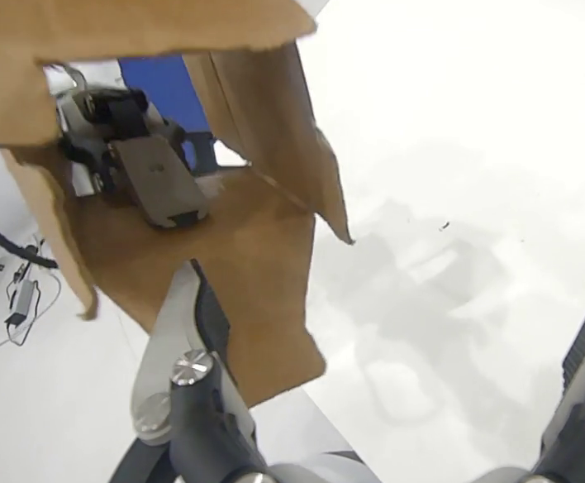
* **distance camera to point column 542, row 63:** 37 centimeters
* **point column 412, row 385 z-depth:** 32 centimeters
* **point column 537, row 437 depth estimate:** 25 centimeters
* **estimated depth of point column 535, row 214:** 31 centimeters
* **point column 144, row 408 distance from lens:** 9 centimeters
